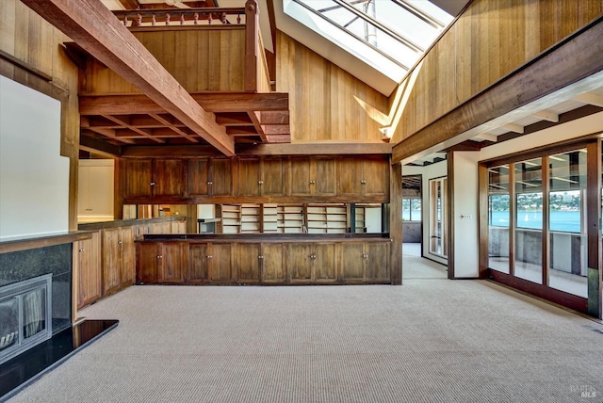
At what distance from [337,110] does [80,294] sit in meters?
4.94

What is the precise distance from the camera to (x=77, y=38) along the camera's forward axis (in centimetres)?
150

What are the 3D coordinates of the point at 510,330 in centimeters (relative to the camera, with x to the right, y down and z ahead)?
(228, 142, 302)

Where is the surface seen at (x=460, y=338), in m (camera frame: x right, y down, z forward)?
(1.63, 1.41, 2.85)

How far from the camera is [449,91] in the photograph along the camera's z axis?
297 centimetres

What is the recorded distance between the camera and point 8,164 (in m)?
2.44

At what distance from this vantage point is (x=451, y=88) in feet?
9.61

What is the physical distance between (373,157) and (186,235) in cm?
368

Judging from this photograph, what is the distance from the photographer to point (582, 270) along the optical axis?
3693 millimetres

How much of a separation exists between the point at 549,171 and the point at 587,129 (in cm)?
83

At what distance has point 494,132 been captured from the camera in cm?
464

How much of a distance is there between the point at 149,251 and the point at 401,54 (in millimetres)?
5317

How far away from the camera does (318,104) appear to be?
17.3 ft

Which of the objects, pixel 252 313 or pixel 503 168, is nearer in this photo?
pixel 252 313

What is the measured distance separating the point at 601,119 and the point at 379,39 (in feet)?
9.86

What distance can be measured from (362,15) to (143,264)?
5382 mm

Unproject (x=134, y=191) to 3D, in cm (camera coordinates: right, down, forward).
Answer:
(-306, -18, 507)

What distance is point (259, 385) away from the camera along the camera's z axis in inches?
83.7

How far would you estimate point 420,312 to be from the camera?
3568 millimetres

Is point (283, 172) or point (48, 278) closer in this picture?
point (48, 278)

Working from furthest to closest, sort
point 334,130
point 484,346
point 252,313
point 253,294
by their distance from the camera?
1. point 334,130
2. point 253,294
3. point 252,313
4. point 484,346

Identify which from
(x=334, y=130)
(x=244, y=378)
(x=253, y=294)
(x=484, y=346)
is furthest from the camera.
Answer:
(x=334, y=130)
